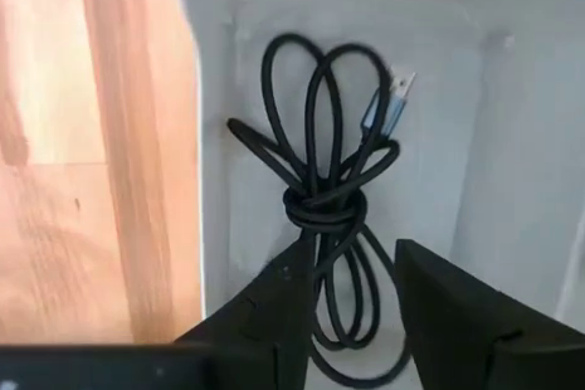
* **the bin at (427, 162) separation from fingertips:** 124 mm
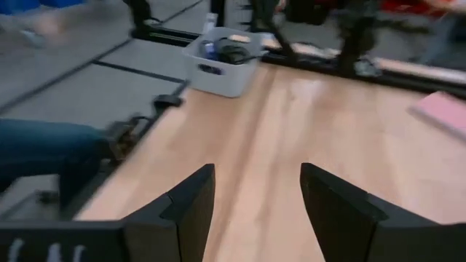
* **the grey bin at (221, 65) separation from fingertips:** 386 mm
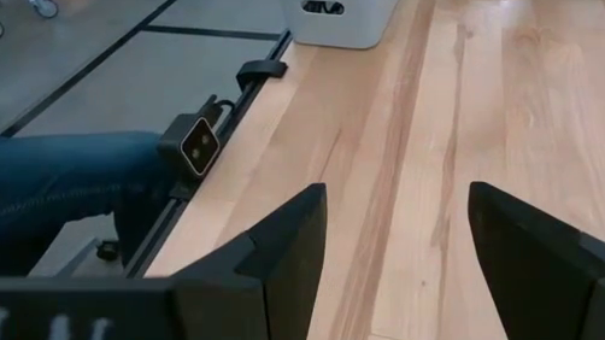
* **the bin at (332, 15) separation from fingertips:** 399 mm
